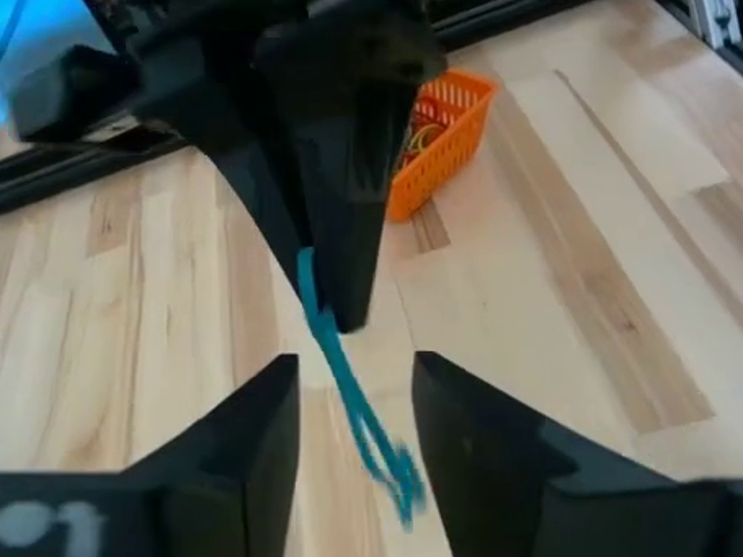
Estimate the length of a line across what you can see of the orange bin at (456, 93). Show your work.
Real size: about 10.0 cm
Edges: (420, 207), (464, 72)
Size in the image = sqrt((464 - 420)^2 + (207 - 72)^2) = 142 px
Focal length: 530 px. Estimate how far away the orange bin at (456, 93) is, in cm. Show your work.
Depth = focal length * real size / size in the image = 530 * 10.0 / 142 = 37.3 cm
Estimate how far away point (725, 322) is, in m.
0.28
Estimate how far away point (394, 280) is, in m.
0.37
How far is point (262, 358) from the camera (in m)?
0.36
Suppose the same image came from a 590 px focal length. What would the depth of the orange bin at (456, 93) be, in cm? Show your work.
Depth = focal length * real size / size in the image = 590 * 10.0 / 142 = 41.5 cm
